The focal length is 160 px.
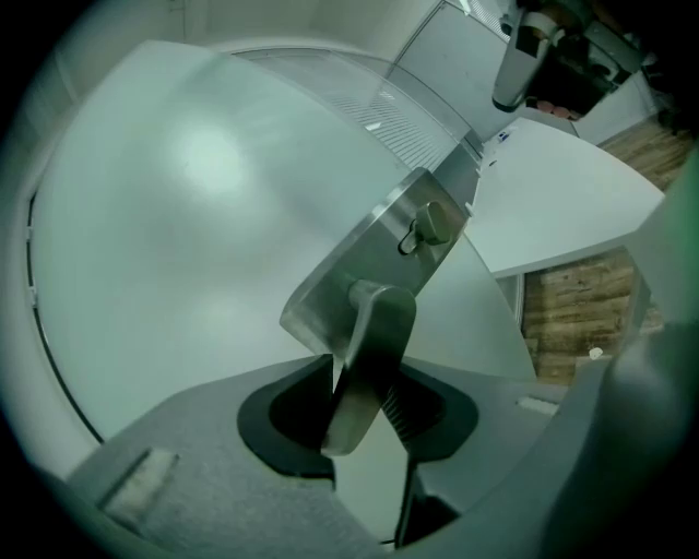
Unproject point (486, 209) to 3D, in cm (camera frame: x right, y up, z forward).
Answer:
(51.5, 25.9, 49.5)

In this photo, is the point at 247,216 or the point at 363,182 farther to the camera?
the point at 363,182

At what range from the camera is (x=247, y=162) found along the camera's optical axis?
316 mm

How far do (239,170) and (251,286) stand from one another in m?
0.281

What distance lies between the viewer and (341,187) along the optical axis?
407mm

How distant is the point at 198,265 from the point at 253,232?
0.422ft

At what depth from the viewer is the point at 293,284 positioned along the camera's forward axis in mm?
320

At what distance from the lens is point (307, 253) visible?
1.130ft

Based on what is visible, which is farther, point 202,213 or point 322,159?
point 322,159

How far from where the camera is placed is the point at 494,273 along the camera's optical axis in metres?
0.325

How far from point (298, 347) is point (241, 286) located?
0.526 ft

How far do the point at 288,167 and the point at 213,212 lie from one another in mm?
209

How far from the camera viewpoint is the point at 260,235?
30.8 centimetres

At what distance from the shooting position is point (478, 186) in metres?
0.687

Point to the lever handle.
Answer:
(371, 339)

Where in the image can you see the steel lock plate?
(382, 246)

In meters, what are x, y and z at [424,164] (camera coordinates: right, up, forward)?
(0.323, 0.498, 0.607)

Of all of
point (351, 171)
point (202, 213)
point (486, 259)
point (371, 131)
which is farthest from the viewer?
point (371, 131)

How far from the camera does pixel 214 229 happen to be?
0.883ft
